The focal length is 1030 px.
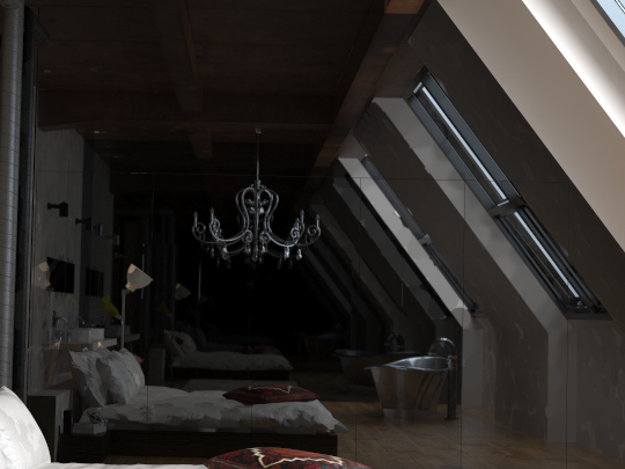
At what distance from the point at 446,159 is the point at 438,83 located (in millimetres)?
486

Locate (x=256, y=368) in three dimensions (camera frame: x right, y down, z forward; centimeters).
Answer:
(-36, 85, 647)

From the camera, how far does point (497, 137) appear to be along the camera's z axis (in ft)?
21.9

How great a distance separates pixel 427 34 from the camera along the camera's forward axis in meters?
6.70

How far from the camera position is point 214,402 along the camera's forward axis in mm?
6431

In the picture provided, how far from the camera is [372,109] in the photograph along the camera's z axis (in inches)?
261

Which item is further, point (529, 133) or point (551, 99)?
point (529, 133)

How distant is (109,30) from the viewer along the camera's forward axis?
6.57m

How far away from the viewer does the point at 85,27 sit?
656 cm

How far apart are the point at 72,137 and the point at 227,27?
1.22m

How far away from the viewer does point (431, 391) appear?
257 inches

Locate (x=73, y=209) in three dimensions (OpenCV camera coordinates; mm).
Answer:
(-1525, -164, 6466)

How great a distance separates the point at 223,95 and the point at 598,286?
2.67m

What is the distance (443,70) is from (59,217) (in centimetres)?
263

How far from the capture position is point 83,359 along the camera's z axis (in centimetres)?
640

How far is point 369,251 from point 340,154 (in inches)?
25.5

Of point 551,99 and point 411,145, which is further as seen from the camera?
point 411,145

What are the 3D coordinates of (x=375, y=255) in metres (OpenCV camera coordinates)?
(0.40, 0.13, 6.57)

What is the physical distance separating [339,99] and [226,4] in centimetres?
95

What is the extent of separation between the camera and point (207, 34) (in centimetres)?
661
